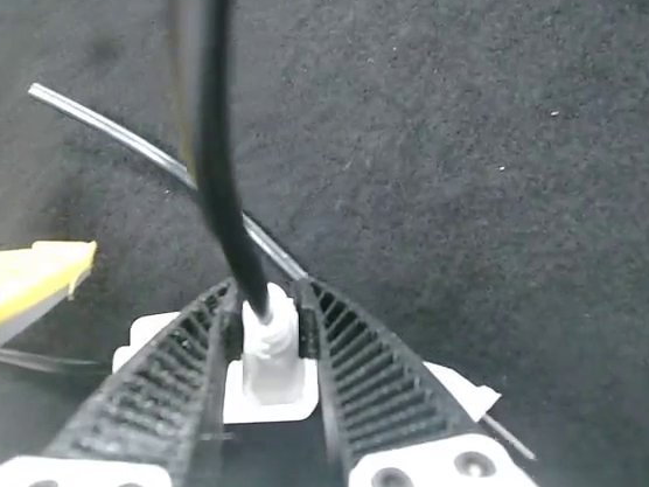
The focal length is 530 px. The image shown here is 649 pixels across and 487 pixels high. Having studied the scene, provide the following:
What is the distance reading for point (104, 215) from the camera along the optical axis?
0.583ft

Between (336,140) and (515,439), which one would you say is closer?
(515,439)

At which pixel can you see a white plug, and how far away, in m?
(271, 368), 0.122 m

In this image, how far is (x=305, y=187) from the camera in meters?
0.17

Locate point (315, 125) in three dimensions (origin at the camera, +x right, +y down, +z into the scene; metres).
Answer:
(-0.003, -0.038, 0.171)

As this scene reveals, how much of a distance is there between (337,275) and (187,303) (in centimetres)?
4.8

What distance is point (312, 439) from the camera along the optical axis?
15.0 centimetres

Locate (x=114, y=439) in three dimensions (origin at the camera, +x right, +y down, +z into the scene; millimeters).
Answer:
(-32, 30, 82)

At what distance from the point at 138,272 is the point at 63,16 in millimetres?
109

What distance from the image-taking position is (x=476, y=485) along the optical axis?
2.95 inches

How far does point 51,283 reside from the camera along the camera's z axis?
12.1 cm

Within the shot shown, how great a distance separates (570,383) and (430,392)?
0.224 feet

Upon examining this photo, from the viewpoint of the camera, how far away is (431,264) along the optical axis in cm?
15.5

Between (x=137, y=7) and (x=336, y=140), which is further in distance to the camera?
(x=137, y=7)

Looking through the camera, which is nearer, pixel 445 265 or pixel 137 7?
pixel 445 265

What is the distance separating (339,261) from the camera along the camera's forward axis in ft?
0.53

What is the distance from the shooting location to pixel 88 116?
18.8cm

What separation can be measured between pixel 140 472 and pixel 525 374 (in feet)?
0.35
